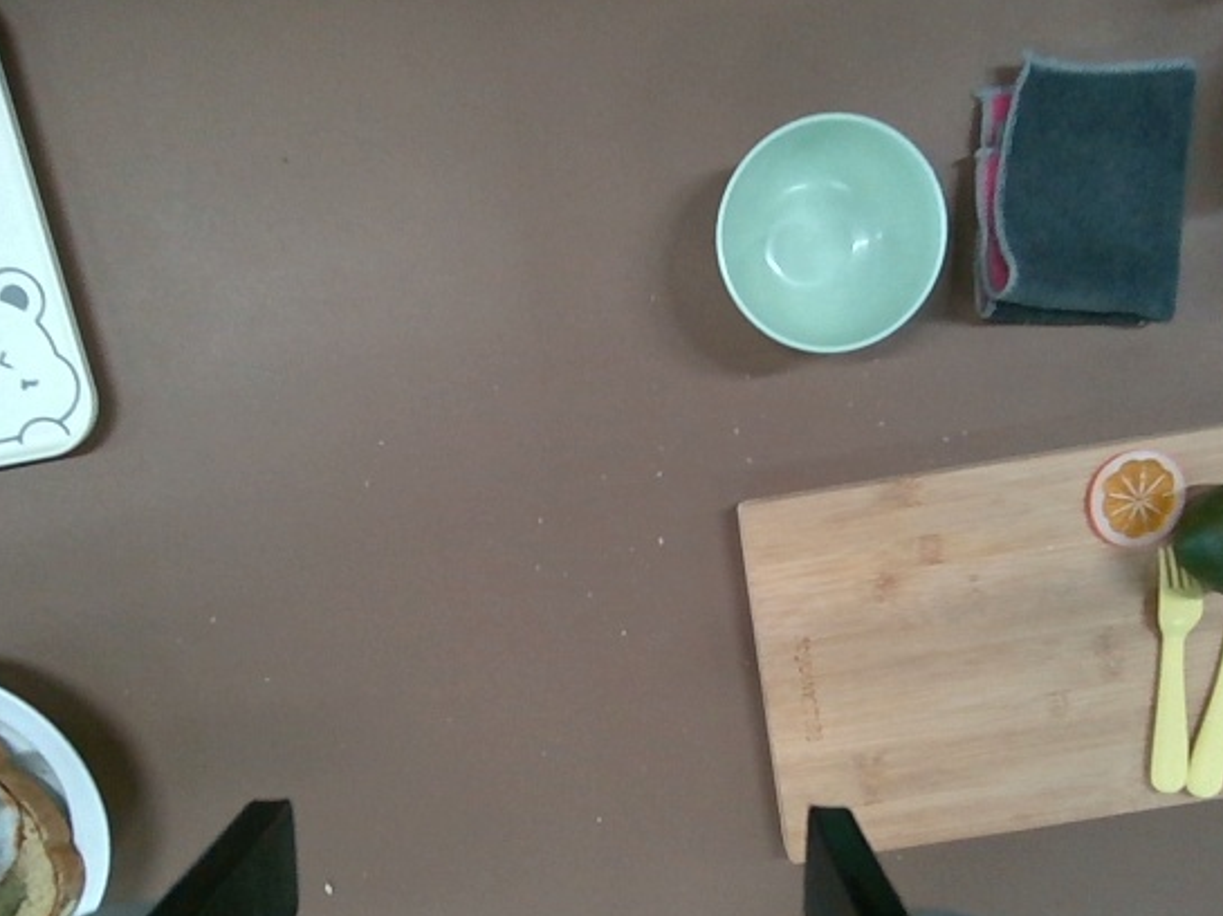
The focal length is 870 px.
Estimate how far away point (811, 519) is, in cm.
51.5
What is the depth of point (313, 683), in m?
0.551
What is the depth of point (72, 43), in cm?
48.5
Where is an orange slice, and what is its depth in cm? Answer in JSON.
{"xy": [1136, 495], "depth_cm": 50.6}
